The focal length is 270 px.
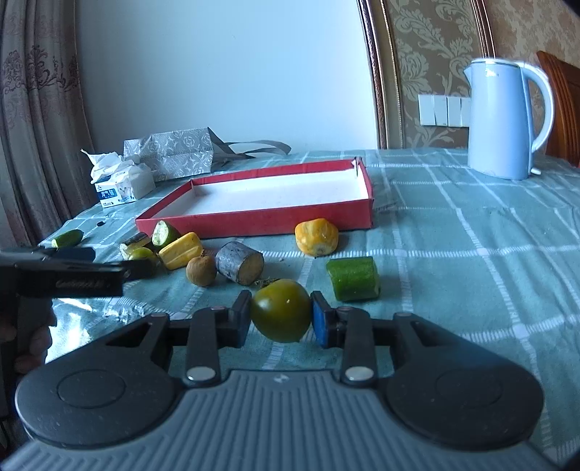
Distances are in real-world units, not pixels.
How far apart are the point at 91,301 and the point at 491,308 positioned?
373 mm

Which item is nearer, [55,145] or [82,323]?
[82,323]

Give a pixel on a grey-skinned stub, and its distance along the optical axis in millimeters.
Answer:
(239, 267), 218 millimeters

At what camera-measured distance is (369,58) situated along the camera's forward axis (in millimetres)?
586

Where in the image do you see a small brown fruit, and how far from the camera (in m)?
(201,271), 0.232 m

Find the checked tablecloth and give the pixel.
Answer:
(471,254)

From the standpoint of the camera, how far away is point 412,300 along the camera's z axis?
0.592 feet

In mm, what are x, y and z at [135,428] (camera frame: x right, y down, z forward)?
(-27, 37, 35)

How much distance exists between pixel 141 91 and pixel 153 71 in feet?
0.331

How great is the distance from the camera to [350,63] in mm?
670

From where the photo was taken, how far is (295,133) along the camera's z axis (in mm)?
826

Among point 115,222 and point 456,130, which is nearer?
point 115,222

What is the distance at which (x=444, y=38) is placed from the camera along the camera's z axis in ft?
1.633

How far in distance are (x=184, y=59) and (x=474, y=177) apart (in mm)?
956

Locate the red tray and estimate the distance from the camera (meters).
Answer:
[254, 221], 0.301 meters

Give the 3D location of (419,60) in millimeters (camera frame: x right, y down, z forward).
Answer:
(383, -464, 555)

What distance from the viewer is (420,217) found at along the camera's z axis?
29.2 centimetres

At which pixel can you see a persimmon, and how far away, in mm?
(281, 311), 117 mm

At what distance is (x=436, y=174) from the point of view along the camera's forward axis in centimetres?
41.5

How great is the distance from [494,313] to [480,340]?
0.100 ft

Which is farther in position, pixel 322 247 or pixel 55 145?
pixel 55 145

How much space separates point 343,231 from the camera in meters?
0.290
